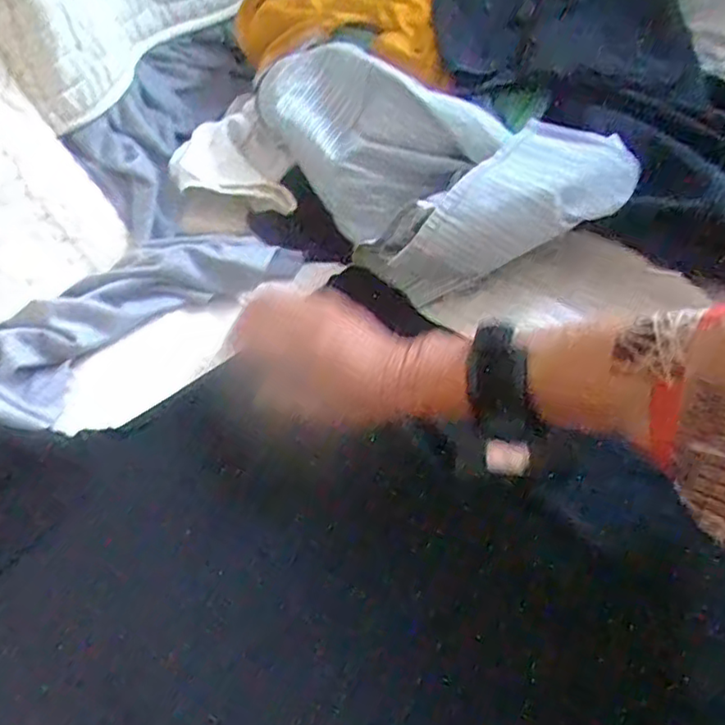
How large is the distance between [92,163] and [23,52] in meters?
0.10

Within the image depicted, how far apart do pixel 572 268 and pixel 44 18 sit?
0.48m

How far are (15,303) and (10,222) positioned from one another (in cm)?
7.6

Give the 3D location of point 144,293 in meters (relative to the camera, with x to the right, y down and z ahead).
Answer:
(-0.169, -0.054, 0.498)

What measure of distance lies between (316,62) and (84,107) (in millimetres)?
215

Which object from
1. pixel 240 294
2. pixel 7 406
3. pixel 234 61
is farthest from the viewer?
pixel 234 61

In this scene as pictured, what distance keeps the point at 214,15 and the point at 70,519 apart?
0.61 m

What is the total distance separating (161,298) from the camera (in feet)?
1.64

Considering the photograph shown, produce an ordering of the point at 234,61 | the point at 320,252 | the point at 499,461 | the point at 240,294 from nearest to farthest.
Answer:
the point at 499,461 < the point at 240,294 < the point at 320,252 < the point at 234,61

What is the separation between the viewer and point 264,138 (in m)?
0.67

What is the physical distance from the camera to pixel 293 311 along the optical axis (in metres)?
0.44

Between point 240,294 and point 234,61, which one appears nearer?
point 240,294

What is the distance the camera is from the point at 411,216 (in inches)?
20.02

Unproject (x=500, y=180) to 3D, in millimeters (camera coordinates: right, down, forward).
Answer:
(107, -141, 497)

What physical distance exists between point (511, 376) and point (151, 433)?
236 millimetres

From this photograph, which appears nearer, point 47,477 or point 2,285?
point 47,477

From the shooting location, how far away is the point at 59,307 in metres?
0.48

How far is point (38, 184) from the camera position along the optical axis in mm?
563

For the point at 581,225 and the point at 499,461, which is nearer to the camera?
the point at 499,461

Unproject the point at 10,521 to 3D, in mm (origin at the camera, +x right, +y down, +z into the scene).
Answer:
(-216, 97, 393)

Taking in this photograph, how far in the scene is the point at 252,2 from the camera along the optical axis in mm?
684

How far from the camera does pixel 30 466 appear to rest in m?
0.41

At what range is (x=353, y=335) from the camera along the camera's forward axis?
432 millimetres
